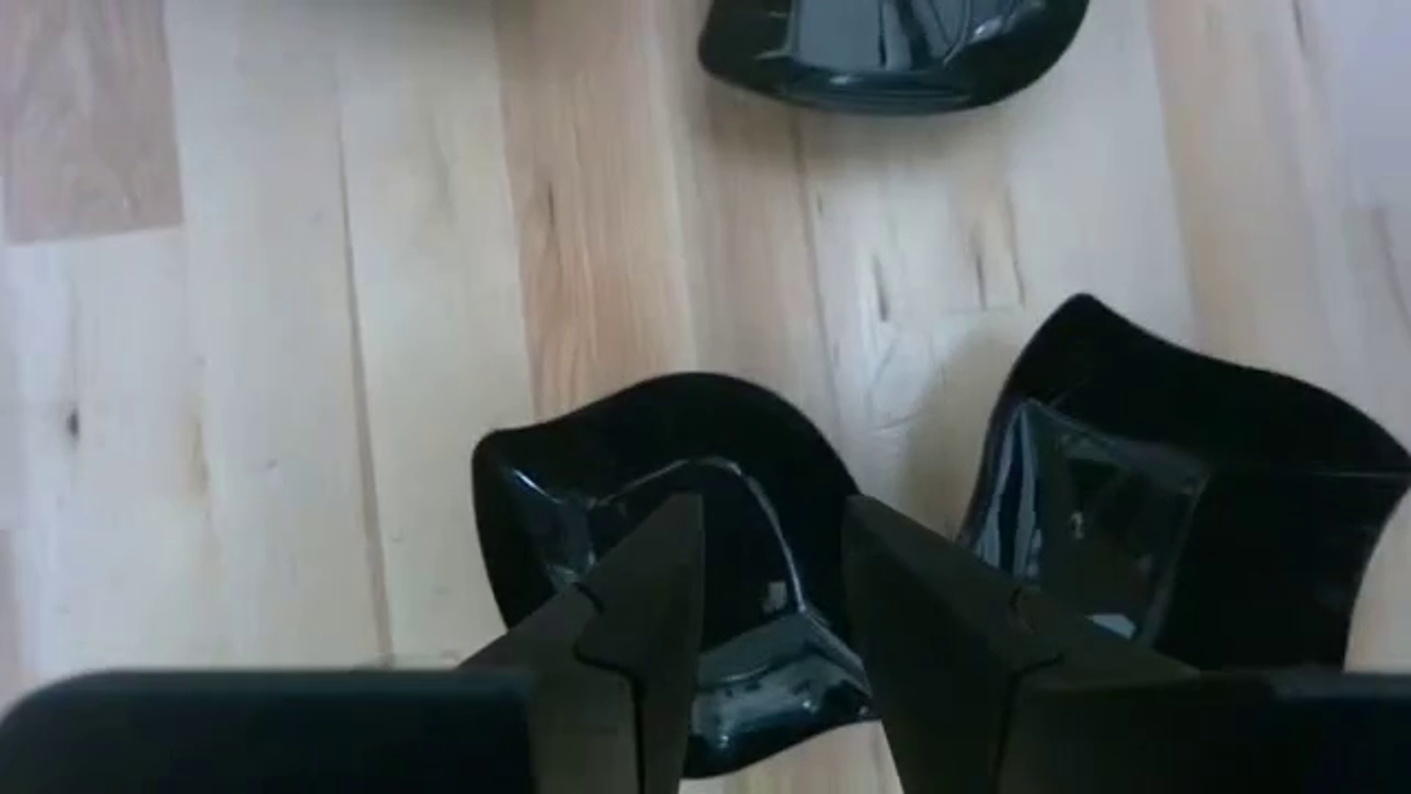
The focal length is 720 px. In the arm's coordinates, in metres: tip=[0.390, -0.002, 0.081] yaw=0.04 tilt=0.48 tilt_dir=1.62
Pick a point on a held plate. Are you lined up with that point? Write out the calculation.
Held plate: at (664, 473)
Spot straight below the gripper: (751, 509)
Gap right in the picture ≈ -0.021 m
Gap up in the picture ≈ 0.008 m
Picture right, in the arm's axes = (cos(yaw), sin(yaw)) = (cos(0.04), sin(0.04)) = (0.999, 0.040)
Picture up, in the arm's axes = (-sin(yaw), cos(yaw)) = (-0.040, 0.999)
Move = gap right × picture right + gap up × picture up = -0.021 × (0.999, 0.040) + 0.008 × (-0.040, 0.999) = (-0.021, 0.007) m
New position = tip + move = (0.390, -0.002) + (-0.021, 0.007) = (0.369, 0.005) m
Distance to move = √((-0.021)² + 0.007²) = 0.022 m
Lined up (within 0.02 m)? 0.022 ≥ 0.02, so no
